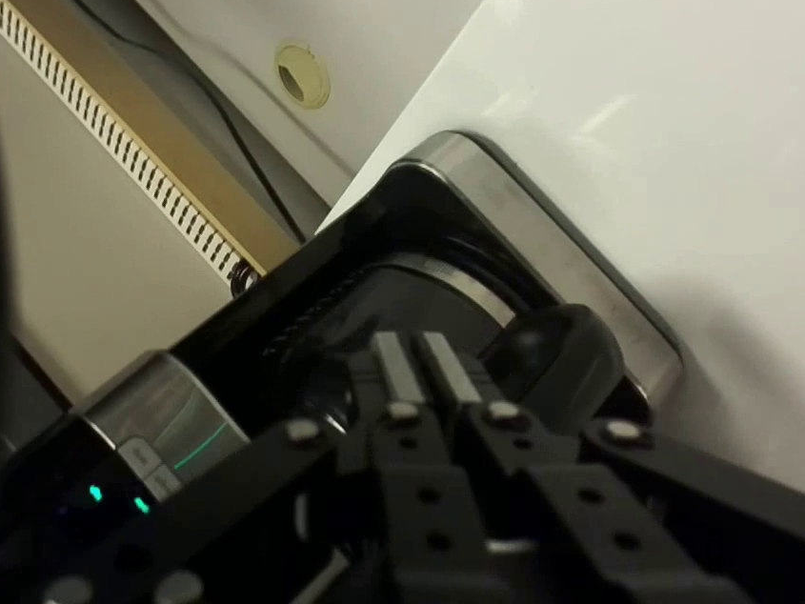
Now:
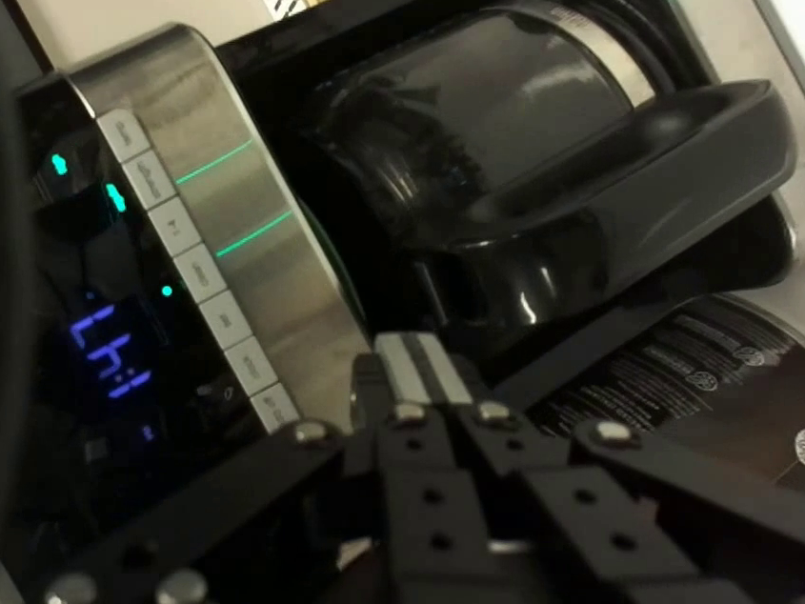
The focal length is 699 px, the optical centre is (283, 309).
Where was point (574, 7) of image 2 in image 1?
[436, 256]
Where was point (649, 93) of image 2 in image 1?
[511, 315]
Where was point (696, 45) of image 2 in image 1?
[533, 272]
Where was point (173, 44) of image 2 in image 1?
[156, 369]
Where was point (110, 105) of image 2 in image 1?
[122, 432]
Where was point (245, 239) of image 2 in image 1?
hidden
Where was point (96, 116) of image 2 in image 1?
[116, 446]
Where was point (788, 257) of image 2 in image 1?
[647, 408]
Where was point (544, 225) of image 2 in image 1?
hidden
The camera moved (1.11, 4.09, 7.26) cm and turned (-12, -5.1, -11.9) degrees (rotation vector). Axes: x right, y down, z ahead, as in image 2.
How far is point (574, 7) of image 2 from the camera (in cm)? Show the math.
In image 1: (436, 256)
Lens distortion: small
Without the rotation = (436, 256) rotated by (12, 5.1, 11.9) degrees = (533, 144)
Disparity in y = 144 - 7 = 137 px
Pixels from centre = 144 - 309 = -165 px
Depth = (focal length * move down - pixels from centre * move ahead) / disparity = (699 * 4.09 - (-165) * 7.26) / 137 = (2858.91 - (-1197.9)) / 137 = 4056.81 / 137 = 29.6 cm
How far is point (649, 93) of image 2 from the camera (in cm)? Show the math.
In image 1: (511, 315)
Lens distortion: small
Without the rotation = (511, 315) rotated by (12, 5.1, 11.9) degrees = (595, 222)
Disparity in y = 222 - 93 = 129 px
Pixels from centre = 222 - 309 = -87 px
Depth = (focal length * move down - pixels from centre * move ahead) / disparity = (699 * 4.09 - (-87) * 7.26) / 129 = (2858.91 - (-631.62)) / 129 = 3490.53 / 129 = 27.1 cm
